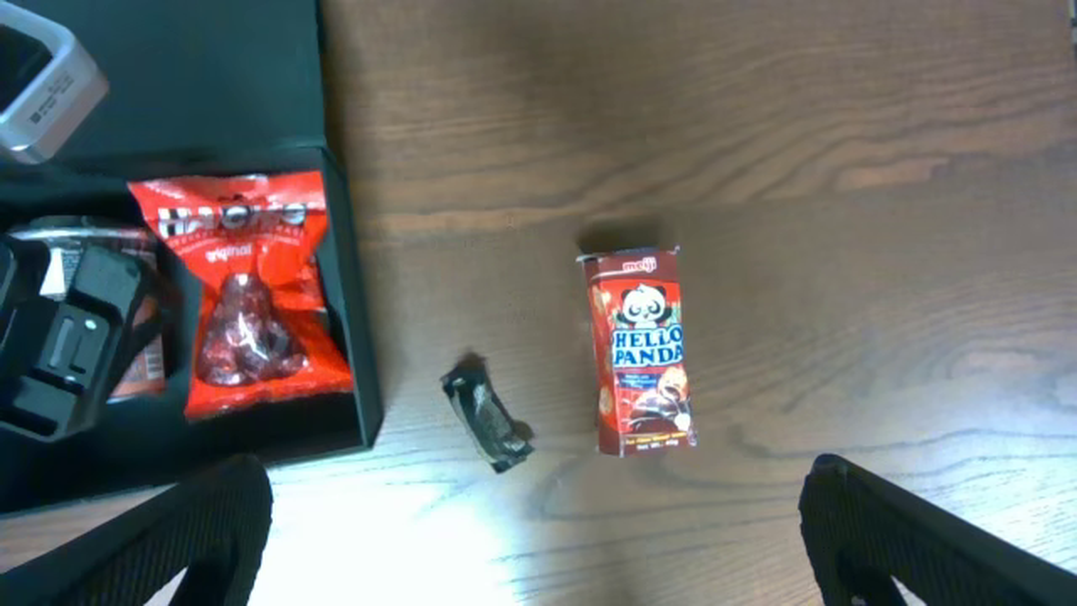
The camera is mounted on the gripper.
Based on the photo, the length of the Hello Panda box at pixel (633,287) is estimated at 13.9 centimeters.
